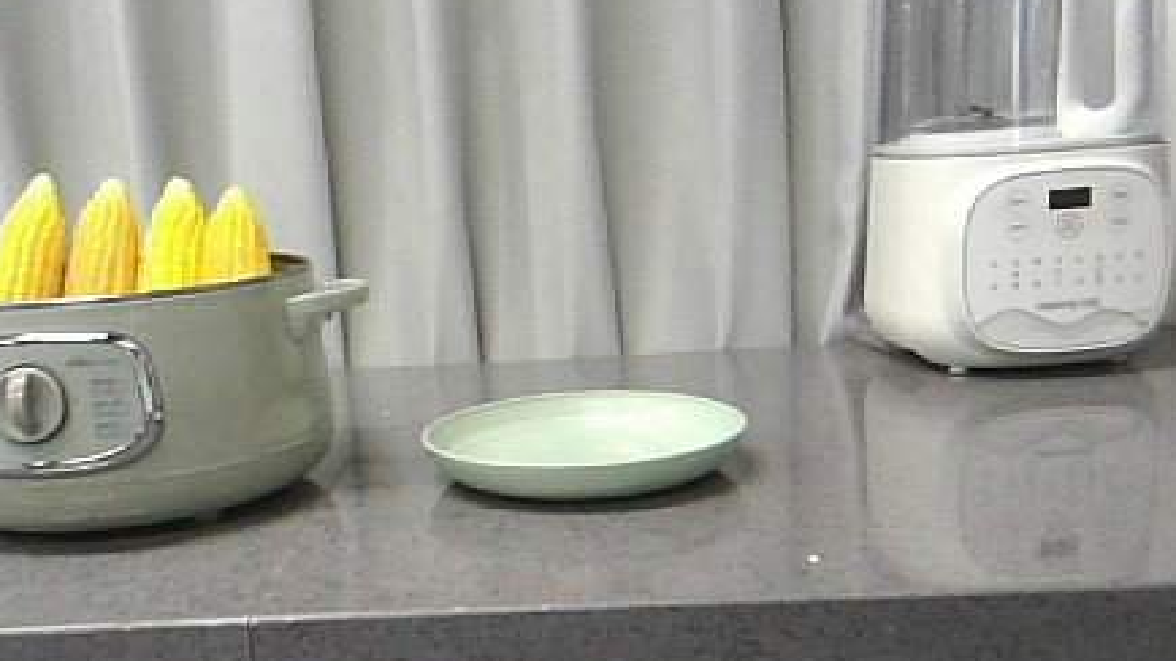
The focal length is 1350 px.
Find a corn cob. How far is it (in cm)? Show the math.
Location: (104, 247)
Opposite edges: (74, 235), (139, 242)
Size in pixels = sqrt((139 - 74)**2 + (242 - 235)**2) = 65 px
Real size ~ 4.0 cm
Distance from the camera = focal length * real size / size in pixels = 1350 * 4.0 / 65 = 83.1 cm
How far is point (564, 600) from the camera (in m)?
0.611
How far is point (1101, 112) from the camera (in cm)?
99.6
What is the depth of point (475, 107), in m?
1.175
